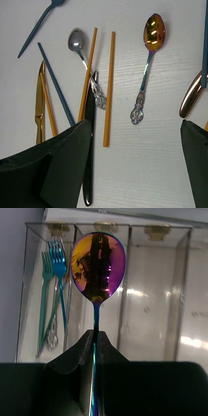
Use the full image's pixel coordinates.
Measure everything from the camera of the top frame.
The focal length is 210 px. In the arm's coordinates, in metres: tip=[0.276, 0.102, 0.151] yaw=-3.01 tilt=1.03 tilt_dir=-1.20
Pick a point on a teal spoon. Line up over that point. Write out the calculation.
Teal spoon: pixel (49, 8)
Spot straight below the gripper: (177, 123)
Error right in the image ≈ -0.237 m
Error up in the image ≈ 0.222 m
Image right, in the arm's axes = (cos(yaw), sin(yaw)) = (cos(-3.01), sin(-3.01)) = (-0.991, -0.131)
Image up, in the arm's axes = (-sin(yaw), cos(yaw)) = (0.131, -0.991)
Move = error right × image right + error up × image up = -0.237 × (-0.991, -0.131) + 0.222 × (0.131, -0.991) = (0.264, -0.189) m
Goal = tip + move = (0.276, 0.102) + (0.264, -0.189) = (0.540, -0.087) m
Length of the move = √(0.264² + (-0.189)²) = 0.325 m
Lined up before moving (within 0.02 m)? 0.325 ≥ 0.02, so no
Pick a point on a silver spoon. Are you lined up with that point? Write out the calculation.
Silver spoon: pixel (77, 41)
Spot straight below the gripper: (177, 123)
Error right in the image ≈ -0.165 m
Error up in the image ≈ 0.142 m
Image right, in the arm's axes = (cos(yaw), sin(yaw)) = (cos(-3.01), sin(-3.01)) = (-0.991, -0.131)
Image up, in the arm's axes = (-sin(yaw), cos(yaw)) = (0.131, -0.991)
Move = error right × image right + error up × image up = -0.165 × (-0.991, -0.131) + 0.142 × (0.131, -0.991) = (0.182, -0.119) m
Goal = tip + move = (0.276, 0.102) + (0.182, -0.119) = (0.458, -0.017) m
Length of the move = √(0.182² + (-0.119)²) = 0.217 m
Lined up (within 0.02 m)? 0.217 ≥ 0.02, so no
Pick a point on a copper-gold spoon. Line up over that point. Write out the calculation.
Copper-gold spoon: pixel (153, 30)
Spot straight below the gripper: (177, 123)
Error right in the image ≈ -0.024 m
Error up in the image ≈ 0.131 m
Image right, in the arm's axes = (cos(yaw), sin(yaw)) = (cos(-3.01), sin(-3.01)) = (-0.991, -0.131)
Image up, in the arm's axes = (-sin(yaw), cos(yaw)) = (0.131, -0.991)
Move = error right × image right + error up × image up = -0.024 × (-0.991, -0.131) + 0.131 × (0.131, -0.991) = (0.041, -0.127) m
Goal = tip + move = (0.276, 0.102) + (0.041, -0.127) = (0.317, -0.025) m
Length of the move = √(0.041² + (-0.127)²) = 0.133 m
Lined up before moving (within 0.02 m)? 0.133 ≥ 0.02, so no
